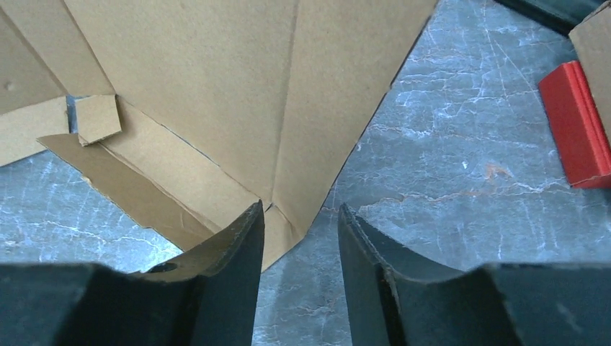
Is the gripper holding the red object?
No, the red object is off to the right, away from the gripper.

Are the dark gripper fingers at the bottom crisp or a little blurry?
A little blurry

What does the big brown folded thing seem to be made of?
Cardboard

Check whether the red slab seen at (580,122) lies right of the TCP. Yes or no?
yes

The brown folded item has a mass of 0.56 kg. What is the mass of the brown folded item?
The brown folded item has a mass of 0.56 kg.

